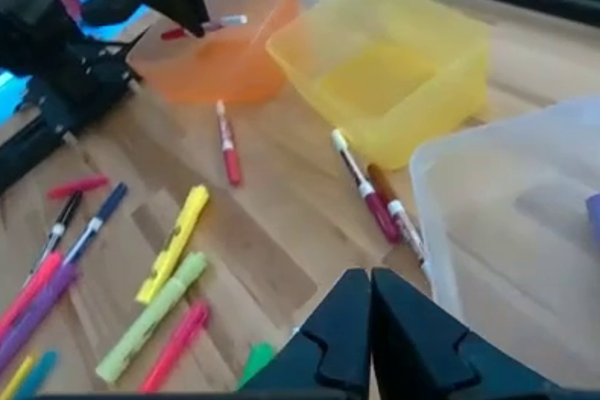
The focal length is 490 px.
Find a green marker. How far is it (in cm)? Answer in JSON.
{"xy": [116, 361], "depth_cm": 37.6}
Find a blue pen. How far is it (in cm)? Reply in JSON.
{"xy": [116, 195], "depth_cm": 52.1}
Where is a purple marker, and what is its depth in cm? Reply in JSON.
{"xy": [8, 347], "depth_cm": 44.0}
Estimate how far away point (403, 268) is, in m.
0.348
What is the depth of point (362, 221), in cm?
38.6
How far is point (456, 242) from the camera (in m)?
0.345
